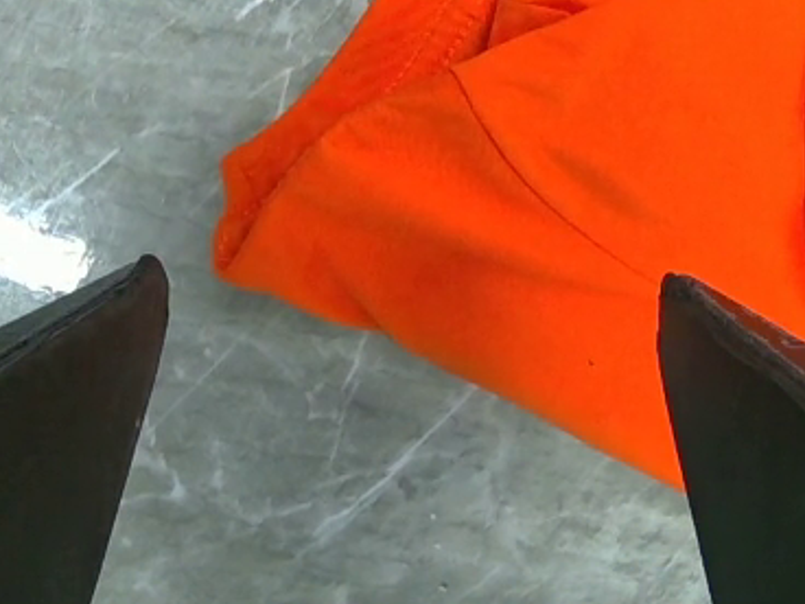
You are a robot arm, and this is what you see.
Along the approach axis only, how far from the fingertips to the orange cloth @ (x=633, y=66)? 103mm.
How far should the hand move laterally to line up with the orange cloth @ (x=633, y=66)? 59mm right.
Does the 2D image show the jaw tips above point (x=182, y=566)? Yes.
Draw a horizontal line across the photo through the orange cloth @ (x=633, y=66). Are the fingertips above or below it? Below.
